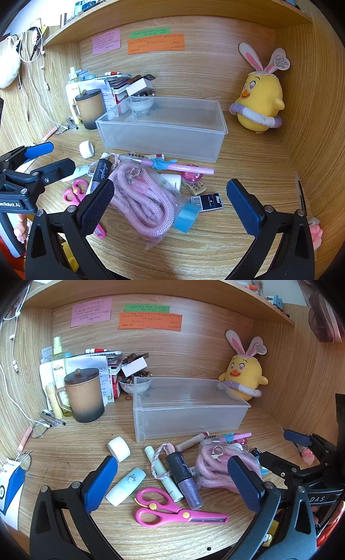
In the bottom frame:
(1) Depth check: which is nearer the camera, the white tape roll @ 119,448 or the point at 285,396?
Solution: white tape roll @ 119,448
(2) Give me the depth of the point at 245,475. Use metres. Round it. Leave out the unit.
Solution: 0.07
(3) What depth does the camera see the point at 227,315 at? Use metres. Round it. Leave out the unit.
Solution: 0.36
